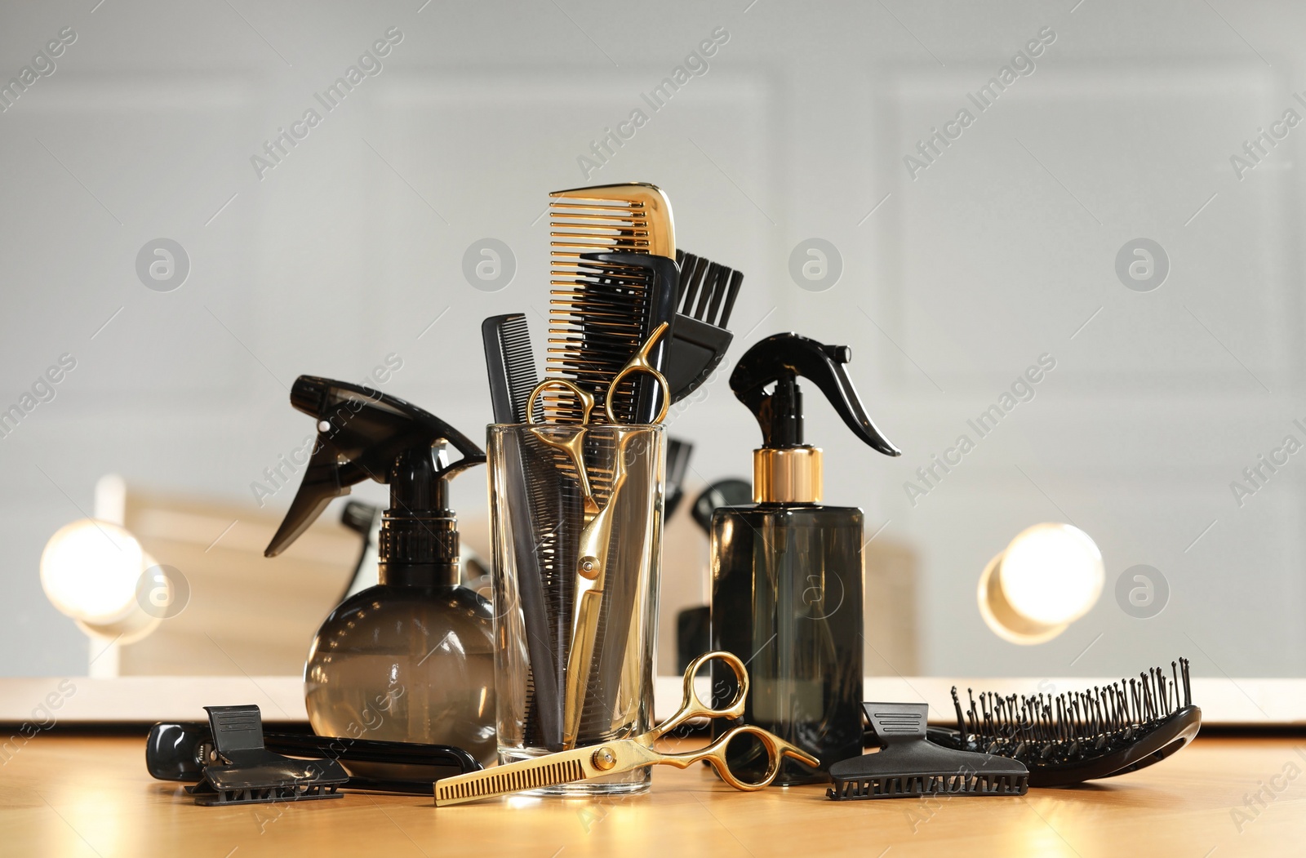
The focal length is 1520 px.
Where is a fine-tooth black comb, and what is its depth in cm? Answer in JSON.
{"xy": [535, 522], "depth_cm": 61.5}
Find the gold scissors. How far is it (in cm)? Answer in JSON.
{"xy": [631, 751], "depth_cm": 59.7}
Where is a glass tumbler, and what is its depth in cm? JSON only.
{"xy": [575, 588], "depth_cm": 61.1}
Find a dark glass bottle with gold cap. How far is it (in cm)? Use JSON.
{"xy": [794, 568], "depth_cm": 64.7}
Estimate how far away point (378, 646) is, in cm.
66.4
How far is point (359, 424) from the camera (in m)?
0.69
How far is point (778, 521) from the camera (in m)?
0.65
